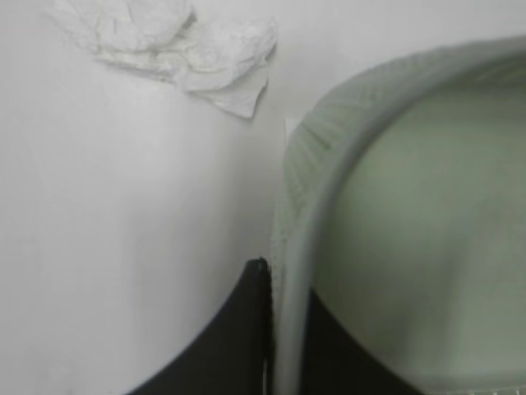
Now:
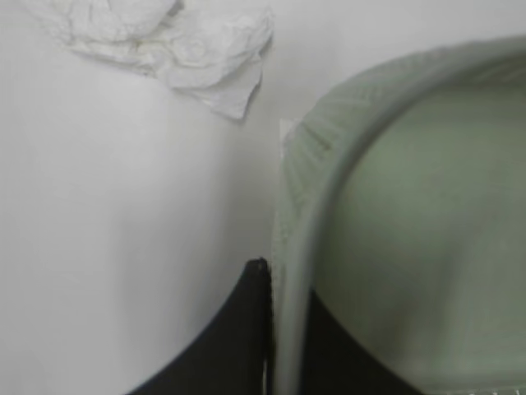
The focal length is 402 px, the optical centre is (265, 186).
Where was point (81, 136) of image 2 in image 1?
[106, 136]
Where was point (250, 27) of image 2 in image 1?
[256, 35]
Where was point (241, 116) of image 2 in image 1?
[250, 115]
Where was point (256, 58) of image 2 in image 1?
[262, 62]
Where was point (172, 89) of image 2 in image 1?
[186, 92]
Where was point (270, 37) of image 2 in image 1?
[275, 44]
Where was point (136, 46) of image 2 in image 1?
[154, 55]
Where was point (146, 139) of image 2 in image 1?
[164, 138]
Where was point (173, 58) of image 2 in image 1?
[188, 64]
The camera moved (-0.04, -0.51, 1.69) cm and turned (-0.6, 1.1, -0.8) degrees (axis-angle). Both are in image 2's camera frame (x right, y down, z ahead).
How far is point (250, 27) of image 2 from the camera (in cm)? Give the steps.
Same point in image 1: (256, 35)
Lens distortion: small
With the camera's turn undone = (256, 35) rotated by (0.6, -1.1, 0.8) degrees = (250, 30)
Disparity in y = 30 - 27 = 3 px, too small to triangulate
Depth ~ 15.6 cm
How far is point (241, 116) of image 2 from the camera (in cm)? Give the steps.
Same point in image 1: (250, 115)
Lens distortion: small
With the camera's turn undone = (250, 115) rotated by (0.6, -1.1, 0.8) degrees = (243, 110)
Disparity in y = 110 - 116 = -6 px, too small to triangulate
Depth ~ 17.5 cm
